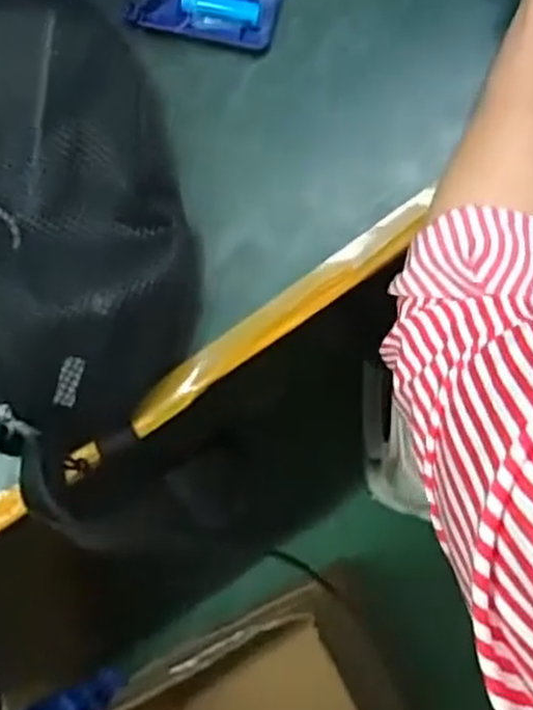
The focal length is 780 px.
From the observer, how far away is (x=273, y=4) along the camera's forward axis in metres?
0.45

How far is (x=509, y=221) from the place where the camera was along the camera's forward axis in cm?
37.9

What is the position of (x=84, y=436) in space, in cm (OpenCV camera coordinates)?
(-10.0, 4.2, 46.5)

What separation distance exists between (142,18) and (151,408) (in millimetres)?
236

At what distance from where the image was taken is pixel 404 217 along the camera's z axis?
17.24 inches

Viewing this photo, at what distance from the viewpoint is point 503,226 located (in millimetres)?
378

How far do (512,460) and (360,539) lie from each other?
85.1cm

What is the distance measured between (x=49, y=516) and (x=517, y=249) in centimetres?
29.2

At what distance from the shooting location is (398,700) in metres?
0.95

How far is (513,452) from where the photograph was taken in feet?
0.81

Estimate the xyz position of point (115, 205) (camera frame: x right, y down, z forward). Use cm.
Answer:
(-8.1, -8.4, 42.8)

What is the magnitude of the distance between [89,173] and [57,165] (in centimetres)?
1.7

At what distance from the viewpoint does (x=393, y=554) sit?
1.06 m

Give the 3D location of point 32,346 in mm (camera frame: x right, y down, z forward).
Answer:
(-119, -8, 426)

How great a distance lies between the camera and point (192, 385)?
1.512ft

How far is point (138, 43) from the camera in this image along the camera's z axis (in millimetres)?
464
